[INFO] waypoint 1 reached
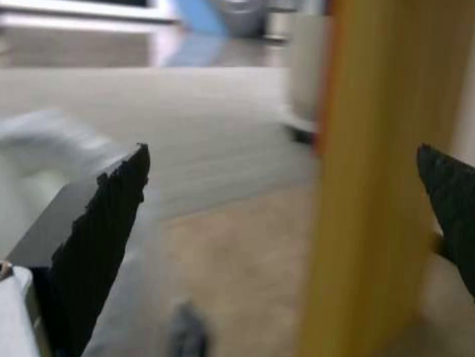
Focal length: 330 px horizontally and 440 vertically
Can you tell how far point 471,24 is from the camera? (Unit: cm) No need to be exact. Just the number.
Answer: 52
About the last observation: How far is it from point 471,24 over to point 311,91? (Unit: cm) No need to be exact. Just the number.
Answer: 102
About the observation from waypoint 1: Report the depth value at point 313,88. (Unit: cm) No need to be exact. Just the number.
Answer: 152
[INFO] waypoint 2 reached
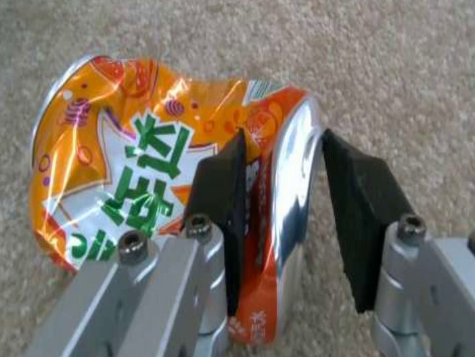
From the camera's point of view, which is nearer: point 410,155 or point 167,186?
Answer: point 167,186
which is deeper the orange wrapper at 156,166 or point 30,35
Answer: point 30,35
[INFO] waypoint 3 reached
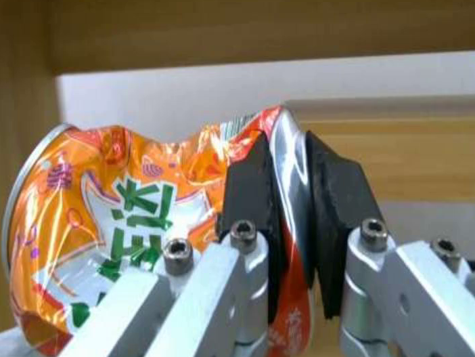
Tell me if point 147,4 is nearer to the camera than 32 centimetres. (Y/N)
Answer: N
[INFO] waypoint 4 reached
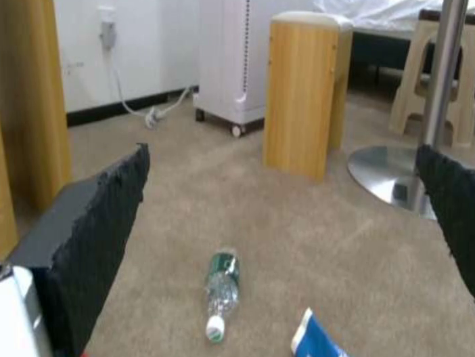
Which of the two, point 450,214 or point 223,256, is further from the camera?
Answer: point 223,256
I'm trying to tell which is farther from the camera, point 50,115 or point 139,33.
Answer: point 139,33
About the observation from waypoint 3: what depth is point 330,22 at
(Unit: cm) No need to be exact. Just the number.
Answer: 69
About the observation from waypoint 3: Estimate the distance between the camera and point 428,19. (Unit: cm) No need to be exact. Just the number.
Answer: 65
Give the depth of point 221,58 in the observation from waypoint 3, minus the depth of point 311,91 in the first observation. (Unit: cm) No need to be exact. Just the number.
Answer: -77
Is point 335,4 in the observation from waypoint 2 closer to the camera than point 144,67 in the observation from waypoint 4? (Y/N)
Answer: Y
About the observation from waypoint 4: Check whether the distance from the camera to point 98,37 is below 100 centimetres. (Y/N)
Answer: N
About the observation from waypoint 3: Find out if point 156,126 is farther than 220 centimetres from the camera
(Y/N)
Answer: N
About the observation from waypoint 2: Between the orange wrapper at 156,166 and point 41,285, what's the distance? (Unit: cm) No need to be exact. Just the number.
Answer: 9
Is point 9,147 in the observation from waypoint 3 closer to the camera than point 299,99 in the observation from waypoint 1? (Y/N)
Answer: Y
